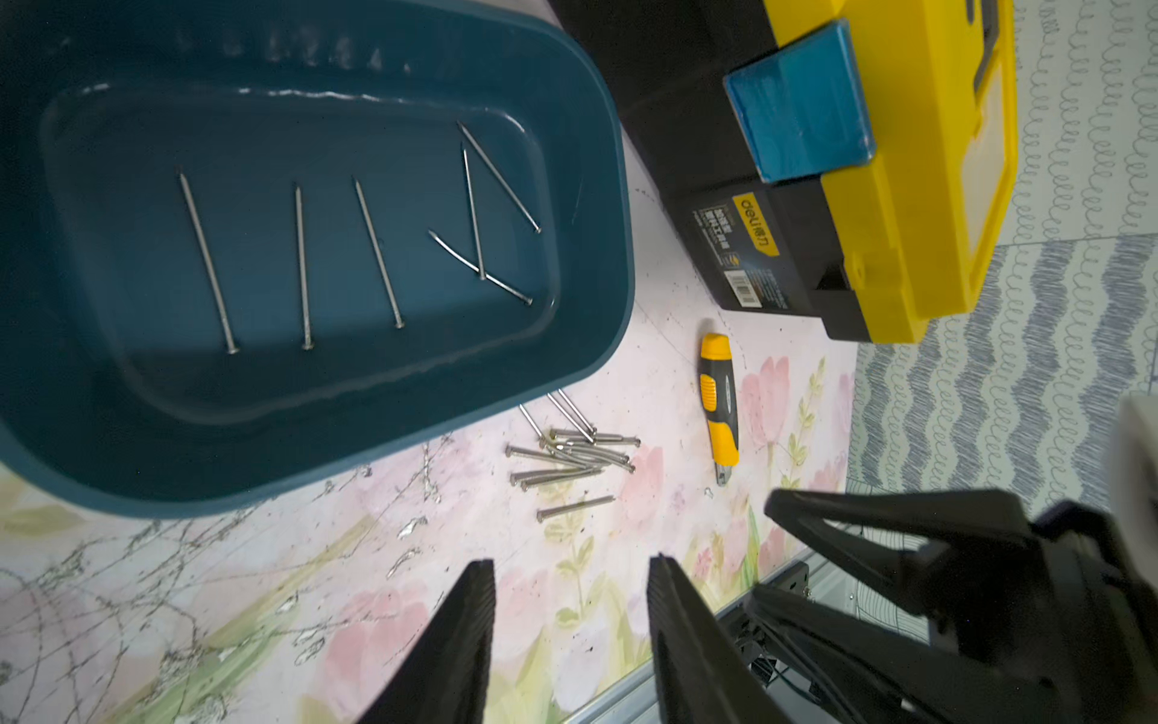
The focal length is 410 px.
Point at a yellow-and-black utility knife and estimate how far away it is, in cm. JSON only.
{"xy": [718, 381], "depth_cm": 37.7}
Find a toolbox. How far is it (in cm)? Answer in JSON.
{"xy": [822, 122], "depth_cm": 20.2}
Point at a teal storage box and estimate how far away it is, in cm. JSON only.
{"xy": [311, 94], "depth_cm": 18.9}
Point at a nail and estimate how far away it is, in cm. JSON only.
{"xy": [190, 204], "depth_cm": 17.0}
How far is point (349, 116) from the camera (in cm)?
20.1
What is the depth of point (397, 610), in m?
0.24
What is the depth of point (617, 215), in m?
0.23
